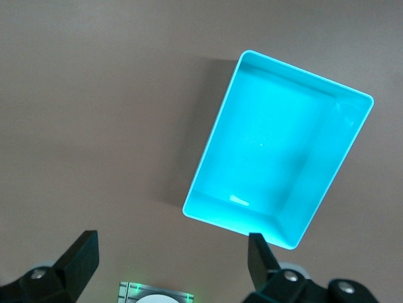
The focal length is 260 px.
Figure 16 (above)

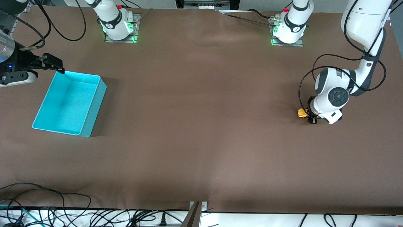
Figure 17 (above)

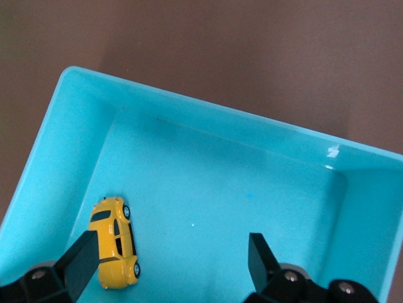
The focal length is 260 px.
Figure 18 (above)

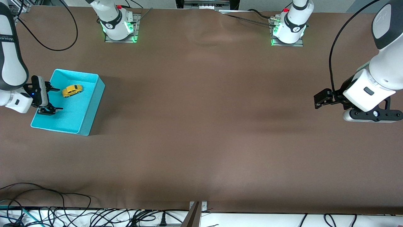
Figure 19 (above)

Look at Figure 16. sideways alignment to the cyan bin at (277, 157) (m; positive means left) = -0.20
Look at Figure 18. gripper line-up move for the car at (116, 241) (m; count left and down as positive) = [+0.07, +0.06]
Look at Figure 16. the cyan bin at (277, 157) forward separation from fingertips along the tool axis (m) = 0.40
